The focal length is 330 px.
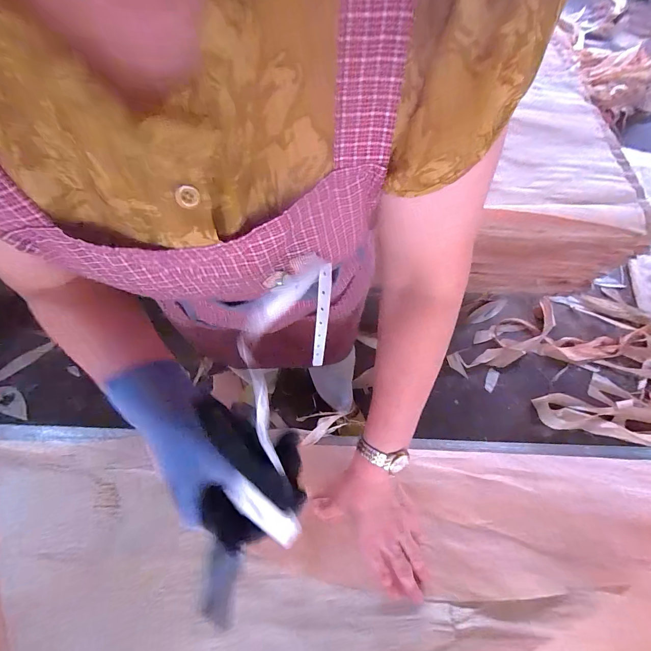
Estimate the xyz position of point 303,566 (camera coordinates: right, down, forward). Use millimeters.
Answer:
(-27, 300, 407)

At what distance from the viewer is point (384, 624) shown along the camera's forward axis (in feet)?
1.249

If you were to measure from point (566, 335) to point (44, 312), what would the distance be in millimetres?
1780

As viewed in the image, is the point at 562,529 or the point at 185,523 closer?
the point at 185,523

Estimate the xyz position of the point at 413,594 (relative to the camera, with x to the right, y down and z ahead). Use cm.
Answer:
(10.6, 32.6, 39.5)

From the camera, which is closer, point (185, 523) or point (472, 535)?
point (185, 523)

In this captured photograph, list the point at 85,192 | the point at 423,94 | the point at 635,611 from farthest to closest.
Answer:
the point at 635,611
the point at 85,192
the point at 423,94

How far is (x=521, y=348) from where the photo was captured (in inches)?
55.90

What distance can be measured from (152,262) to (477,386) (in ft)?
4.584

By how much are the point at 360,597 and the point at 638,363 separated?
169.1 cm

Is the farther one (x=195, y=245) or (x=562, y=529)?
(x=562, y=529)

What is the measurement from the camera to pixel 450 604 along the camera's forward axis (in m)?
0.396

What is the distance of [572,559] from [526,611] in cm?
8.9

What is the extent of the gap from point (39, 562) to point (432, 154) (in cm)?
58.8

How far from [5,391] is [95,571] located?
51.33 inches

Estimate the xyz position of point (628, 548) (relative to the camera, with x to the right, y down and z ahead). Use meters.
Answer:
(0.389, 0.286, 0.418)

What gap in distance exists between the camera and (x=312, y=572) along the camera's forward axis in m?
0.402

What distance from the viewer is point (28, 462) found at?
46.8cm

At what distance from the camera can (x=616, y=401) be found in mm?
1313

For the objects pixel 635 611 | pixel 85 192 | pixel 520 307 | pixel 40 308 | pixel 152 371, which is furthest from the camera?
pixel 520 307

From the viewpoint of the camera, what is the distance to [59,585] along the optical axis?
1.241 feet

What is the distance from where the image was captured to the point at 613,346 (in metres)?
1.431

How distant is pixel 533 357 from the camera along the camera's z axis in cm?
140.7
